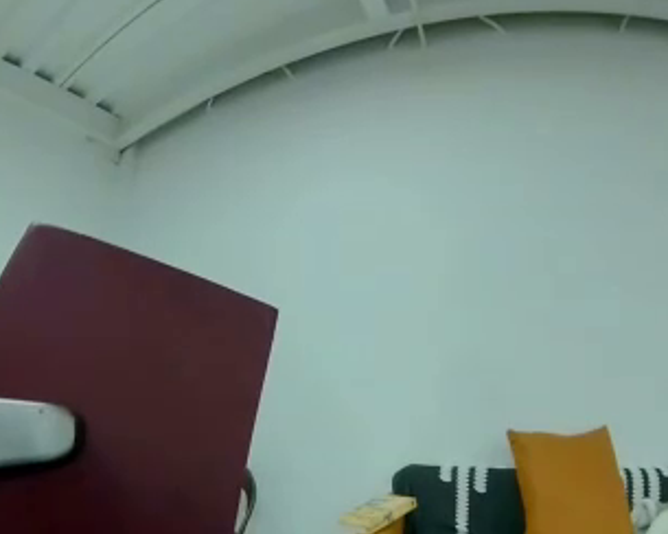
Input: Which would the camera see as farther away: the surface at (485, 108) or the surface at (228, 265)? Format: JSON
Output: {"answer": "surface at (228, 265)"}
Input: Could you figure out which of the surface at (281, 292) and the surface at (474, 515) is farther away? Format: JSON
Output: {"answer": "surface at (281, 292)"}
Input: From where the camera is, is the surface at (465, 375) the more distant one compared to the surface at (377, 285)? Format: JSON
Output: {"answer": false}
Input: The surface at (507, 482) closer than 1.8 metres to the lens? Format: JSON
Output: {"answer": true}
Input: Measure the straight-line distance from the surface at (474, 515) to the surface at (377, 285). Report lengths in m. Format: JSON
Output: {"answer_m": 0.96}
